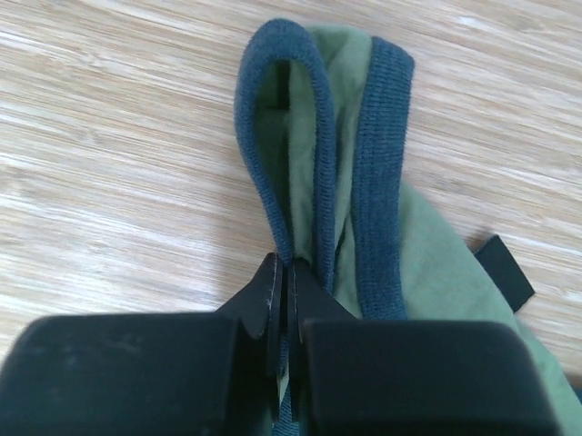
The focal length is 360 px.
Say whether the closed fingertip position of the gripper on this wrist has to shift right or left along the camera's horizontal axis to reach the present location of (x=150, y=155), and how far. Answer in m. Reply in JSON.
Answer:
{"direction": "left", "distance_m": 0.054}

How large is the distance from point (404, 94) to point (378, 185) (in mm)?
35

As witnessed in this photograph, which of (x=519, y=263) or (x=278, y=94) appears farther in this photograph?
(x=519, y=263)

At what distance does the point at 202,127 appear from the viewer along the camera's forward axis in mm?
141

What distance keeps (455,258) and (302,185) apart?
0.07 m

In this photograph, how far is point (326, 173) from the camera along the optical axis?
0.12 m

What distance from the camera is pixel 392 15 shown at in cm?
13.6

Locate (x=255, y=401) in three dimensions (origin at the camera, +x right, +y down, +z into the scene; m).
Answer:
(-0.006, 0.030, 0.059)

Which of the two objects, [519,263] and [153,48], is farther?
[519,263]

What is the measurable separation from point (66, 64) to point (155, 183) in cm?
5.5

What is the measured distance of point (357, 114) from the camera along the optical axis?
0.13m

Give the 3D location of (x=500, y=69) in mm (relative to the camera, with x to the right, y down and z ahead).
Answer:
(84, -60, 142)

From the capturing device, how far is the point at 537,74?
0.468 feet

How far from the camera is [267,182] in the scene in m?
0.13

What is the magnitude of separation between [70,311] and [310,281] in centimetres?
11.3

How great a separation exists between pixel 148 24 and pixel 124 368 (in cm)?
13.9

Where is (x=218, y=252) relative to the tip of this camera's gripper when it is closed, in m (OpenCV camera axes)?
(-0.028, -0.003, 0.001)

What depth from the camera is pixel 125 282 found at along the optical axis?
0.494ft

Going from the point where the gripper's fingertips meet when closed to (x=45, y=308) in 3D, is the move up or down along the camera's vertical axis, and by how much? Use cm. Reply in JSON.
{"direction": "down", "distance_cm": 2.1}

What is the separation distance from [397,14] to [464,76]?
3.6 centimetres

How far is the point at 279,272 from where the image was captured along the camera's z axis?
0.376 feet

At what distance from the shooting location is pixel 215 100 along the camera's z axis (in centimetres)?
13.9

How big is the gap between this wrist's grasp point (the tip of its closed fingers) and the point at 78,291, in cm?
8.9

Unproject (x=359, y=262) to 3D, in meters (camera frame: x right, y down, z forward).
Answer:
(0.026, 0.018, 0.140)

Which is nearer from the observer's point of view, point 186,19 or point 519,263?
point 186,19
